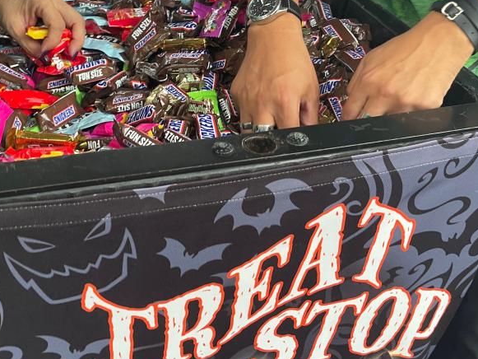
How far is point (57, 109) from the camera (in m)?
0.95
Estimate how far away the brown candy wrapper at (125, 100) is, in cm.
99.4
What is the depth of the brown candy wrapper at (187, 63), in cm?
107.1
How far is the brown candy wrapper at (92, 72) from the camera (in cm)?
105.7
